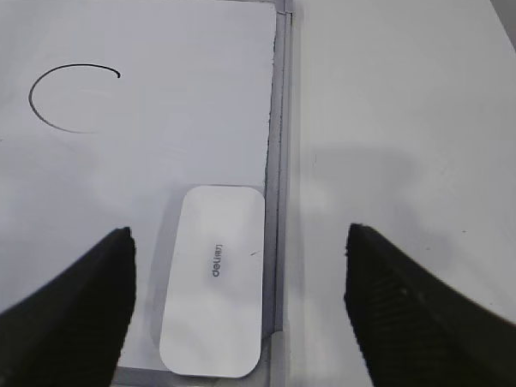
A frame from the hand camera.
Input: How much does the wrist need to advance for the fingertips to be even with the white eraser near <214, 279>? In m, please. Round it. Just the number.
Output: 0.12
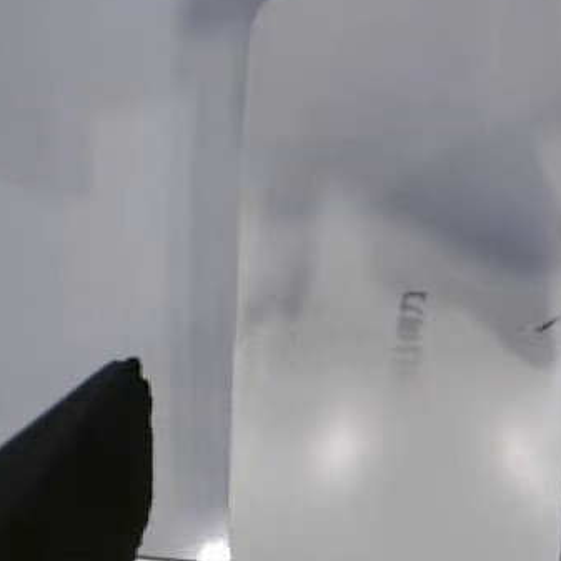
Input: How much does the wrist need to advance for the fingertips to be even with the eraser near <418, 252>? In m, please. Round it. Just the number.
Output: 0.03
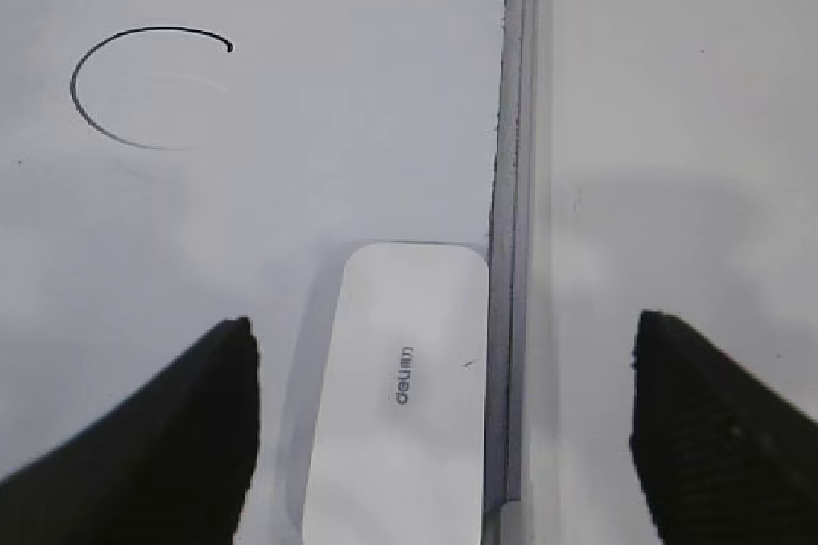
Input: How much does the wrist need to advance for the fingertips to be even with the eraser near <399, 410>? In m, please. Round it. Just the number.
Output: 0.12
